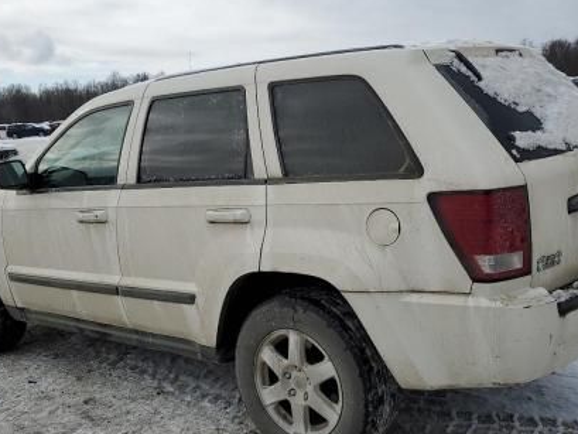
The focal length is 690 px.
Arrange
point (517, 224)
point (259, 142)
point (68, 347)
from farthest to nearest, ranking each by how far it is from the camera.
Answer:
point (68, 347), point (259, 142), point (517, 224)

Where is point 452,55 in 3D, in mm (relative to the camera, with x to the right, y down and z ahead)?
(714, -700, 3043)

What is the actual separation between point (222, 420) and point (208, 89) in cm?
176

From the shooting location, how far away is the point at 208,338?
349 centimetres

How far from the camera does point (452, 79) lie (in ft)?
9.53

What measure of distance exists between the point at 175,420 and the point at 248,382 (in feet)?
2.18

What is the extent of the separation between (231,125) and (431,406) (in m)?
1.83

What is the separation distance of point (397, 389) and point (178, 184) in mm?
1488

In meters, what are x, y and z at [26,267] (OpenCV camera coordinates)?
(-1.68, 0.33, 4.45)

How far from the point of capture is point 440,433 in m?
3.42

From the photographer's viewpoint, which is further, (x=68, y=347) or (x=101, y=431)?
(x=68, y=347)

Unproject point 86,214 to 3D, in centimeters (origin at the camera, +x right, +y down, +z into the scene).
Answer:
(-115, -2, 398)

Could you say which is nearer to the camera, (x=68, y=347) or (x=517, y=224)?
(x=517, y=224)

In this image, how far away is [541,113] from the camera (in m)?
3.12

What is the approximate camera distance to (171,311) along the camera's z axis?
362cm

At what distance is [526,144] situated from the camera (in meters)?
2.86

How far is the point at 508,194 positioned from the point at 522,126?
0.43 m

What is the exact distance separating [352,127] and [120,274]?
1.62 m

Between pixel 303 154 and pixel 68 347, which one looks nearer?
pixel 303 154

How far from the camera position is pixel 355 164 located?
296 cm

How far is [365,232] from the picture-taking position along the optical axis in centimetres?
286

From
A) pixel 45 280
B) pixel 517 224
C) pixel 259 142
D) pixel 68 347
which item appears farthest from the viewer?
pixel 68 347

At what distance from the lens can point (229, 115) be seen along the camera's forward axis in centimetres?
346
